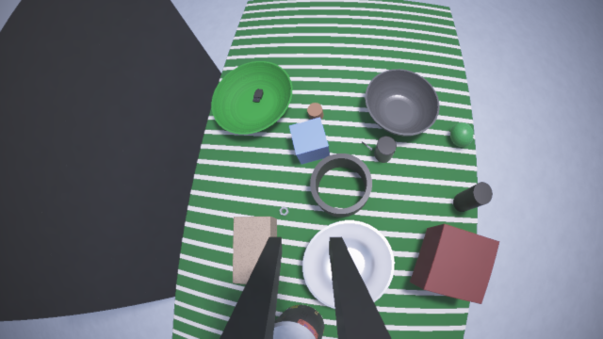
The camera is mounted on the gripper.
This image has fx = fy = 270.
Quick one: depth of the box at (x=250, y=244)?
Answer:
0.395 metres.
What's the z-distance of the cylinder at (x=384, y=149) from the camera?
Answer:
0.403 metres.
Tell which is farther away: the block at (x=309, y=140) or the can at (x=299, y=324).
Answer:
The block.
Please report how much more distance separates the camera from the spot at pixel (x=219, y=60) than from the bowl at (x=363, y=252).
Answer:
0.954 metres.
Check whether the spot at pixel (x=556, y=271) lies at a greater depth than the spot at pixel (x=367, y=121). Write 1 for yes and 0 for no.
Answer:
1
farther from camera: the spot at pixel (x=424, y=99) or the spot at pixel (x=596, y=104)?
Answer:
The spot at pixel (x=596, y=104).
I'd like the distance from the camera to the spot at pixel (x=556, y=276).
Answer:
0.779 metres.
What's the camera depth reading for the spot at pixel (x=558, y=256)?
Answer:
0.801 metres.
